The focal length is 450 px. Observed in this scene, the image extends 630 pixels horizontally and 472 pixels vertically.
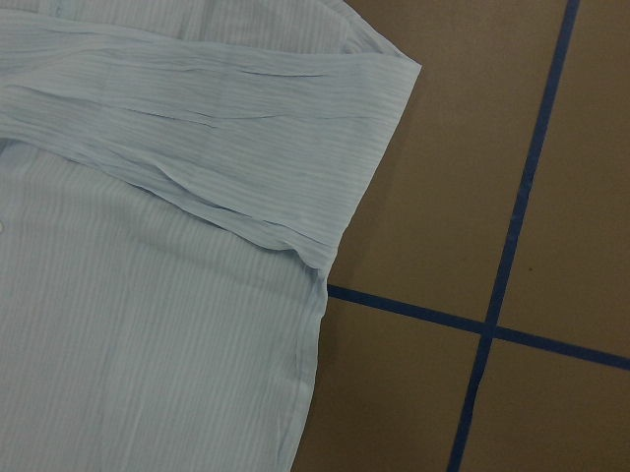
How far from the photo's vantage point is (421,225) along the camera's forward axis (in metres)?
0.376

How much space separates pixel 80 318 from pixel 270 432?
182mm

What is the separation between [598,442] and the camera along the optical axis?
14.67 inches

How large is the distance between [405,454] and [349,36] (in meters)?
0.348

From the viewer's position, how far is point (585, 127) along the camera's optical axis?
0.375 m

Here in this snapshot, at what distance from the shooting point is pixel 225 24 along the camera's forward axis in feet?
1.242

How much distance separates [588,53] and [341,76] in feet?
0.677

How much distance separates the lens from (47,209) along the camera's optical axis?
0.368m

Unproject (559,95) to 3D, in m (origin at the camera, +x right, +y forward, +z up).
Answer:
(0.201, 0.376, 0.115)

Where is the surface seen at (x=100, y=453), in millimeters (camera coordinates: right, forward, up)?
(-177, 373, -180)

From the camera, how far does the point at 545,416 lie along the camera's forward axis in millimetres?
373

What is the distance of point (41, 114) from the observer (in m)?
0.362

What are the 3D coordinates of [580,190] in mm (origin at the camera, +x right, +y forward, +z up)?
(218, 375, 37)

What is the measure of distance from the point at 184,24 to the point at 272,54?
0.077m

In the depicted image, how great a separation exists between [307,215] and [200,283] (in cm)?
10.5

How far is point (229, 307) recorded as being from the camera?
1.225 feet

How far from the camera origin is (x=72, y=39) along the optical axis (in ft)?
1.231

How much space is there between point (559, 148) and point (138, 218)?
1.147 feet
